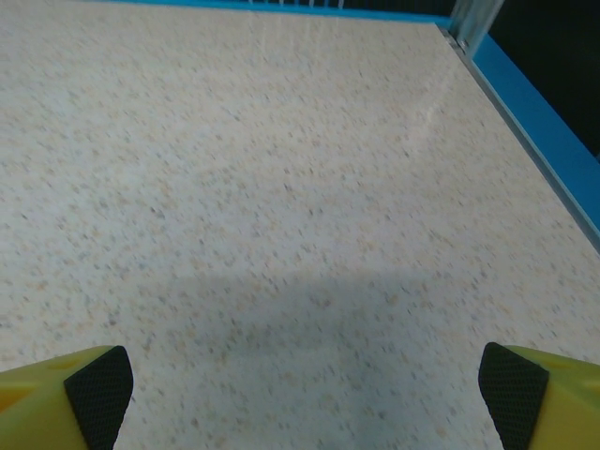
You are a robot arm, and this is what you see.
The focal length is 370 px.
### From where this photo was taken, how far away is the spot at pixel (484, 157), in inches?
11.9 inches

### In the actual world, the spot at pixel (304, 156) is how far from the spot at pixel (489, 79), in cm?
25.5 centimeters

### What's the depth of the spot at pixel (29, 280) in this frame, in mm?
190 millimeters

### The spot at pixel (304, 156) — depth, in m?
0.273 meters

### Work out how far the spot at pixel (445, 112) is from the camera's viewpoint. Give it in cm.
33.4 centimeters

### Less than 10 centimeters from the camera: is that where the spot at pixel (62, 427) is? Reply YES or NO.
YES

